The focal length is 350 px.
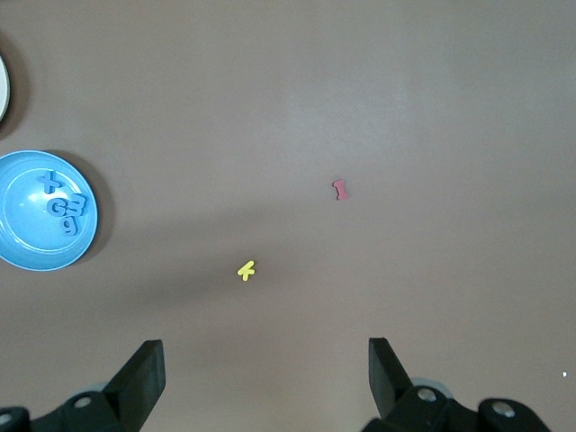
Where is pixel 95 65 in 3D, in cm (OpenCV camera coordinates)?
(-31.0, -24.3, 55.0)

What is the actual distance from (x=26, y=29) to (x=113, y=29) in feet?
0.442

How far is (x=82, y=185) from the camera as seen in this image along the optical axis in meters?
0.566

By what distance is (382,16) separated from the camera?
0.545m

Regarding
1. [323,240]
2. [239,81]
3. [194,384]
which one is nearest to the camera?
[239,81]

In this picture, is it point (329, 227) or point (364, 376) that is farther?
point (364, 376)

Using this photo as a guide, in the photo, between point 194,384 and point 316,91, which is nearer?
point 316,91

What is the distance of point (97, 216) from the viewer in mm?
572

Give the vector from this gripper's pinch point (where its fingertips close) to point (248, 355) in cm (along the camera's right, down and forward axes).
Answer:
(-6.4, 19.2, 46.7)

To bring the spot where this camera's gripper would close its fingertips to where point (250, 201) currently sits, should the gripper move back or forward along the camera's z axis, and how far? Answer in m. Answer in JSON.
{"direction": "forward", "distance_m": 0.424}

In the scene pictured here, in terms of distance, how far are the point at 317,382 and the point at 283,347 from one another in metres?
0.094

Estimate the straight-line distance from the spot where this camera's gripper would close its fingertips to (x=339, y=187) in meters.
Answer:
0.444

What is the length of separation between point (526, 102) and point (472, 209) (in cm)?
19.4

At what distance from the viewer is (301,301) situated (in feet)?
2.022

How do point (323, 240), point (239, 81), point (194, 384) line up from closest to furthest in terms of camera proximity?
point (239, 81), point (323, 240), point (194, 384)

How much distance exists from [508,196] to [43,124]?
78.7 centimetres

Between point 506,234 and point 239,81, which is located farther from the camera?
point 506,234

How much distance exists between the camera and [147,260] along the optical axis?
1.973 feet

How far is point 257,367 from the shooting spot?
0.635 metres

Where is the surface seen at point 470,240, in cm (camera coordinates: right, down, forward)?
(31.4, 4.1, 60.4)

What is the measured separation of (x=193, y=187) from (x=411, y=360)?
1.636 feet

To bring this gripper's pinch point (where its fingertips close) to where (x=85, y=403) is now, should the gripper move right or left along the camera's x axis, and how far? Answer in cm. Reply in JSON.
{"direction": "left", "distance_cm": 5.0}

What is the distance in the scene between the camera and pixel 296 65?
0.555 metres

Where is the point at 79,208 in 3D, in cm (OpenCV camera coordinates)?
(-35.0, -1.5, 57.5)

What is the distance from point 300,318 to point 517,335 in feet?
1.316

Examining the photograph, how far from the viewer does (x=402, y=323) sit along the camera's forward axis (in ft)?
2.052

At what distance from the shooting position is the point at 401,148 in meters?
0.578
